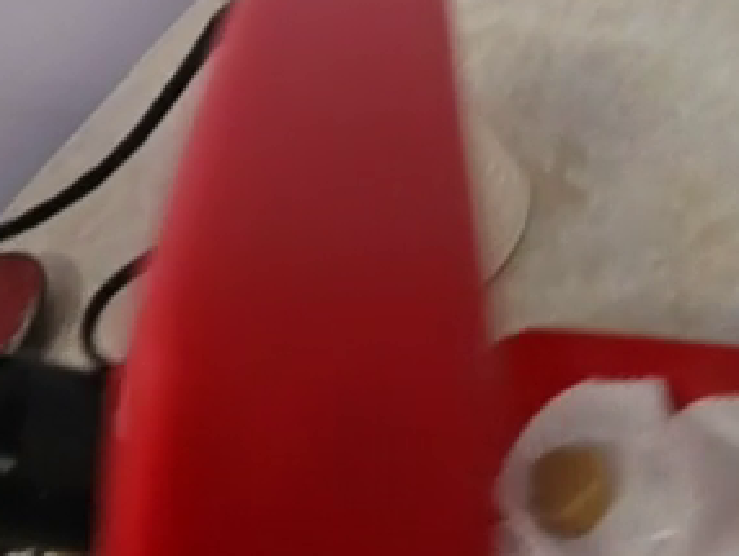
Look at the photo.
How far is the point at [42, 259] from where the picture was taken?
about 0.808 metres
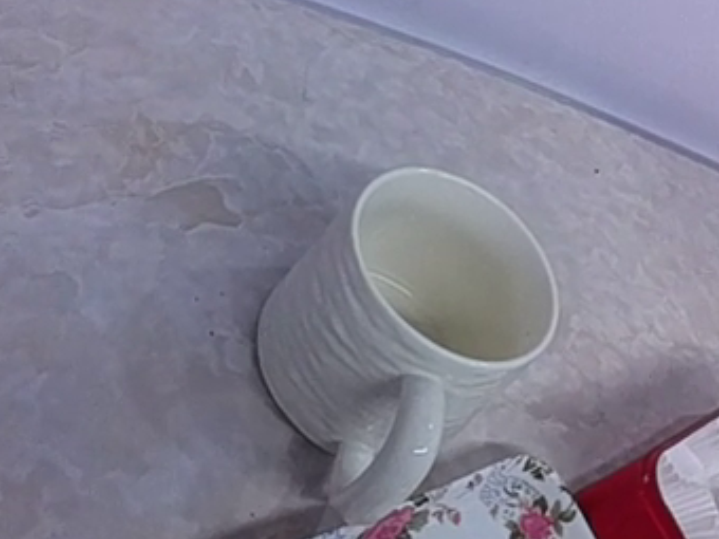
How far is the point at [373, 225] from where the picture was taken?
about 0.298 metres
